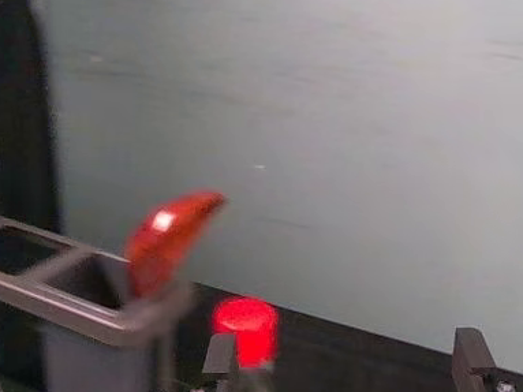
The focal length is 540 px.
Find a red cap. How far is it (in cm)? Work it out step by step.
Location: (247, 318)
Edge pixels: (245, 298), (245, 366)
Size in pixels = 366 − 298 = 68 px
Real size ≈ 3.3 cm
Distance = focal length × real size / size in pixels = 540 × 3.3 / 68 = 26.2 cm
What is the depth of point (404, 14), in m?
0.75
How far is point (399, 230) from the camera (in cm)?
84.2
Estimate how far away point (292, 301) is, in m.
0.94
